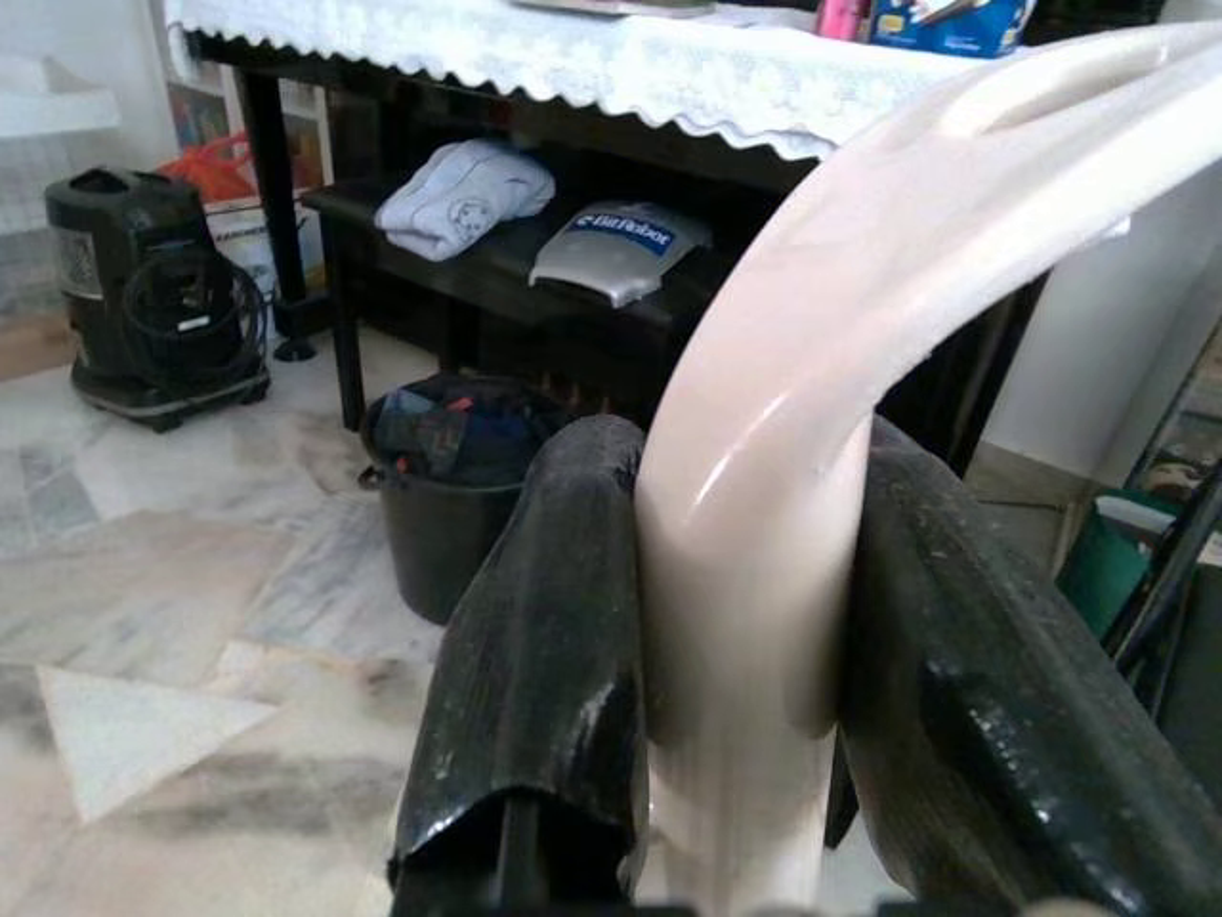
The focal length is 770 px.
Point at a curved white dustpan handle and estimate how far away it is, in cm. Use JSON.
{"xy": [760, 520], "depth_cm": 6.1}
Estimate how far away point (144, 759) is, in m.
0.878
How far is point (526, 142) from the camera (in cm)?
114.5
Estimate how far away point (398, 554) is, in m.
1.043
